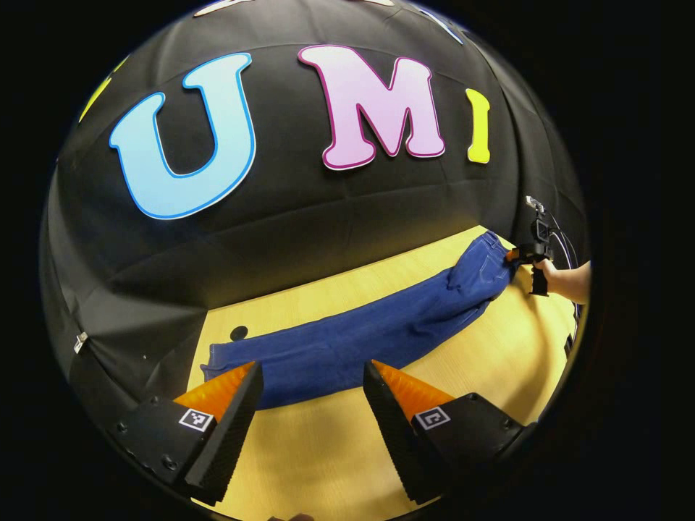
Q: Is it pixel (250, 316) or pixel (182, 154) that's closer to the camera?
A: pixel (182, 154)
Q: Is it pixel (136, 263) or pixel (156, 315) that's closer to the camera?
A: pixel (136, 263)
Q: Is it pixel (302, 162) or pixel (162, 328) that's closer to the camera?
A: pixel (302, 162)
Q: Check whether the distance from the camera to pixel (213, 228) exceeds 200 millimetres. Write 1 for yes and 0 for no.
A: 1
Q: Please compute the straight-line distance between pixel (182, 154) and pixel (213, 228). Give it in mm.
A: 177 millimetres
Q: How far would I have to move to get from pixel (302, 162) to pixel (162, 328) in a straight line (mm)?
A: 609 millimetres
